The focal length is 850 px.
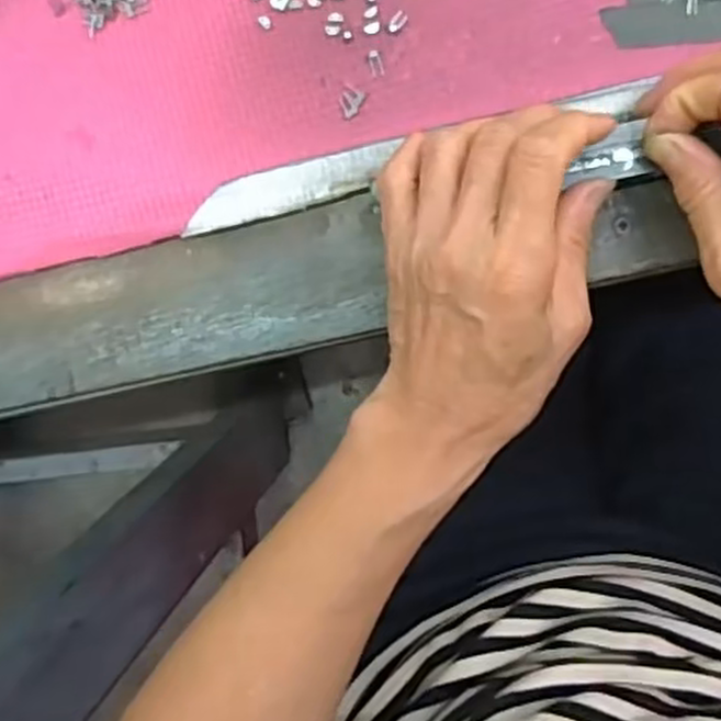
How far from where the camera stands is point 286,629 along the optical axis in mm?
337

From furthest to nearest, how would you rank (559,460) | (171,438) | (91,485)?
(91,485), (171,438), (559,460)

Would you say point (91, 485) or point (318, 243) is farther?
point (91, 485)

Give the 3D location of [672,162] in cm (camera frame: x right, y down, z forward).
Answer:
(11.6, -7.5, 30.8)

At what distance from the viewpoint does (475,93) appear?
350mm

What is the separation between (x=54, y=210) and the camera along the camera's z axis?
1.239 ft

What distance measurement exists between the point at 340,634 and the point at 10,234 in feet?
0.732

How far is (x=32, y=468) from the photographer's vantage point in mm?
1008

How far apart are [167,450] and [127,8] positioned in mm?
654

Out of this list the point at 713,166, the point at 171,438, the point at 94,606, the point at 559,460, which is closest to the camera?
the point at 713,166

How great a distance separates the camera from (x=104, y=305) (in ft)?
1.276

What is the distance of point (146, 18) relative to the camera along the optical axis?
1.202 feet

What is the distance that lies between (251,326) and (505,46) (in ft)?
0.542

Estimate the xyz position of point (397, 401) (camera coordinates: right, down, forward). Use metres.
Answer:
(0.014, 0.013, 0.333)

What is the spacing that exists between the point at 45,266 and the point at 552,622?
290 mm

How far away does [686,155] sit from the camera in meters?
0.304

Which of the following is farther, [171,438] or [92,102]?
[171,438]

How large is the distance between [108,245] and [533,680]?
0.265m

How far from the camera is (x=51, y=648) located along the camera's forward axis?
0.645 meters

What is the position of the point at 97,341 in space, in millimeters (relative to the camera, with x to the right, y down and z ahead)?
(-120, -11, 387)

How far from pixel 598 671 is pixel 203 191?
274 mm

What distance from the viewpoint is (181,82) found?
366mm
